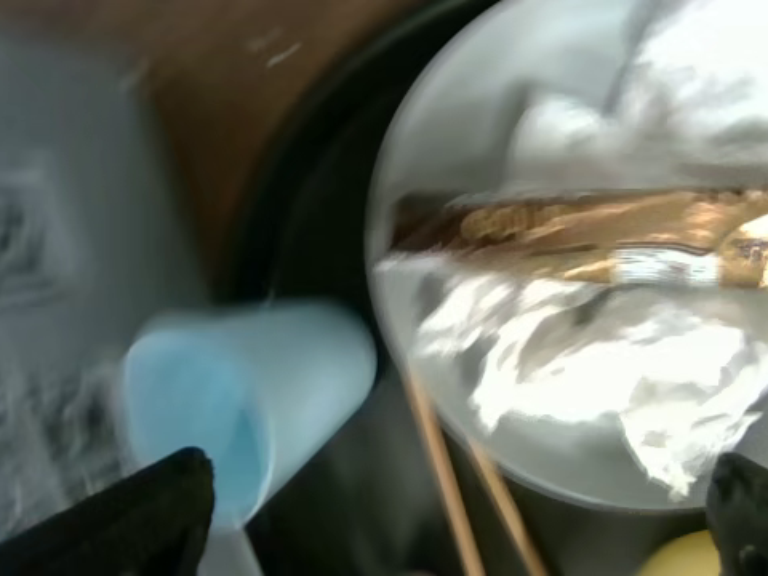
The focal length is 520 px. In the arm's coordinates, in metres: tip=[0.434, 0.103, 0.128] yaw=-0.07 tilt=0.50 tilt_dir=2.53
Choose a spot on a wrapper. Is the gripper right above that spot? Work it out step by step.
Wrapper: pixel (672, 240)
Spot straight below the gripper: (594, 321)
Gap right in the image ≈ 0.029 m
Gap up in the image ≈ 0.038 m
Image right, in the arm's axes = (cos(yaw), sin(yaw)) = (cos(-0.07), sin(-0.07)) = (0.998, -0.070)
Image up, in the arm's axes = (-sin(yaw), cos(yaw)) = (0.070, 0.998)
Move = gap right × image right + gap up × image up = 0.029 × (0.998, -0.070) + 0.038 × (0.070, 0.998) = (0.032, 0.036) m
Target = tip + move = (0.434, 0.103) + (0.032, 0.036) = (0.466, 0.139) m
Length of the move = √(0.032² + 0.036²) = 0.048 m
Lined up (within 0.02 m)? 0.048 ≥ 0.02, so no
